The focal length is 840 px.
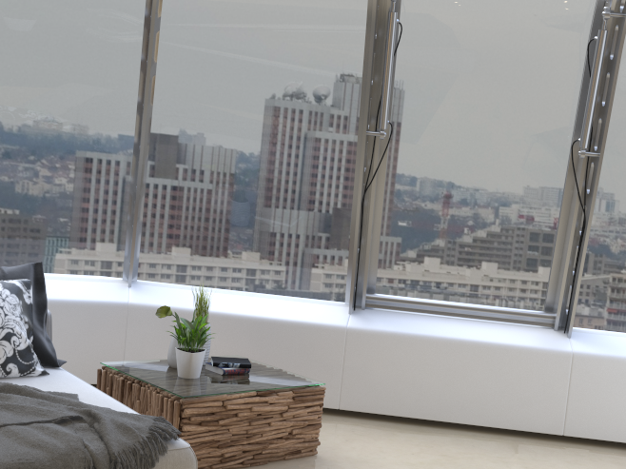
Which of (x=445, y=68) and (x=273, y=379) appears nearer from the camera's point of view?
(x=273, y=379)

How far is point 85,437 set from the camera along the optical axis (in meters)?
3.25

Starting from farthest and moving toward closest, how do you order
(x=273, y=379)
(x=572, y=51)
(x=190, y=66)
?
(x=190, y=66) → (x=572, y=51) → (x=273, y=379)

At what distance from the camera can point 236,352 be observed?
587cm

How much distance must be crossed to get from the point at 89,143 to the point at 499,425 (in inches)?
136

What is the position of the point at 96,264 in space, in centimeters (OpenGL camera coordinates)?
(-160, -23, -636)

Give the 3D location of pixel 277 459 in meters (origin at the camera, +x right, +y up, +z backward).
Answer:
(-0.20, -1.25, -4.65)

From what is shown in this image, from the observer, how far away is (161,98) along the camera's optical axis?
6037 millimetres

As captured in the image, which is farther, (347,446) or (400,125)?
(400,125)

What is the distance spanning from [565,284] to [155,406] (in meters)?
3.10

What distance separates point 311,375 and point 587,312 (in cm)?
206

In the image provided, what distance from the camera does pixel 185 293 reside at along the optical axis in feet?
20.2

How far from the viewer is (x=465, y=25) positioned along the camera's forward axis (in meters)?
5.57

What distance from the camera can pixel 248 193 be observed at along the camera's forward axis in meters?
6.15

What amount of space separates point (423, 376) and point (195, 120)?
2401 millimetres

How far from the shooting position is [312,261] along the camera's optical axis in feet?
20.4

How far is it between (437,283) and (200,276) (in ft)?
5.83

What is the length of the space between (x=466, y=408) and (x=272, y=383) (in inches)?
64.8

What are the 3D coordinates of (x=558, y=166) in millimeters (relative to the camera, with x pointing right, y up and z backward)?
(1694, 466, -5754)

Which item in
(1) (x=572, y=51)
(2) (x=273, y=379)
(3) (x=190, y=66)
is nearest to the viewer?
(2) (x=273, y=379)

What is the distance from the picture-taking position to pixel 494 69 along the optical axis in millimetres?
5630

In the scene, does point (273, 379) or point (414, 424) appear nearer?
point (273, 379)

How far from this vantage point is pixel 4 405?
346 centimetres
